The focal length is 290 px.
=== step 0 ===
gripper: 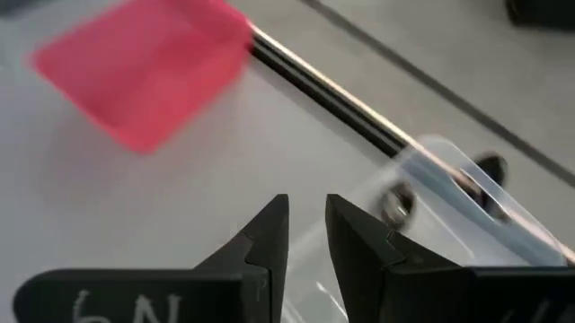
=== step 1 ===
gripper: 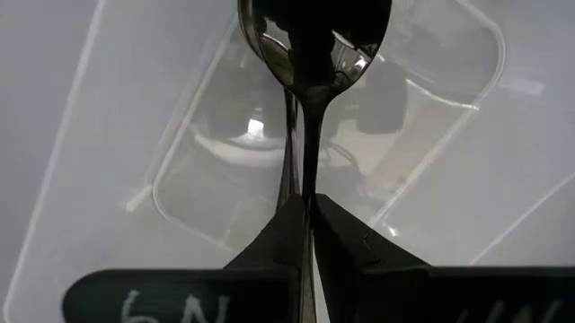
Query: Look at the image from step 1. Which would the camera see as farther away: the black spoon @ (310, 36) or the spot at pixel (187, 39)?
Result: spot at pixel (187, 39)
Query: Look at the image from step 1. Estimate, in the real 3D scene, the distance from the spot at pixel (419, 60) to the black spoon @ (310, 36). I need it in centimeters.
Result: 7.4
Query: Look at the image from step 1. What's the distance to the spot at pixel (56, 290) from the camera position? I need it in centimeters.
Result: 20.5
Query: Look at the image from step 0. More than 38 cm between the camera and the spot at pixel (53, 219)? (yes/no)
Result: No.
